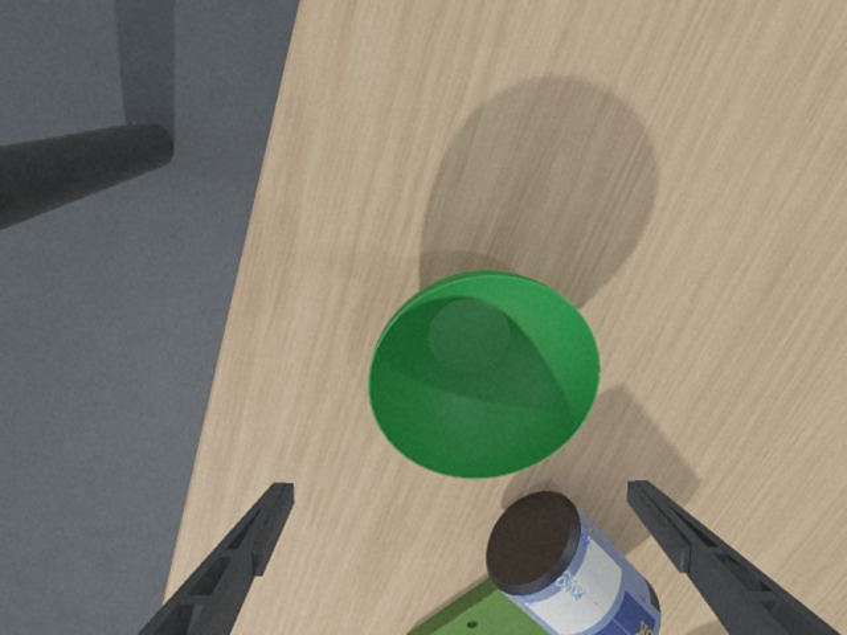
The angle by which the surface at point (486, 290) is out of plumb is 43 degrees.
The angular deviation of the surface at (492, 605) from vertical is 90 degrees.
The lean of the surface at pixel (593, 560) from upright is 38 degrees.
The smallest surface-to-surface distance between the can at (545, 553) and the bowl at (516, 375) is 69 millimetres.
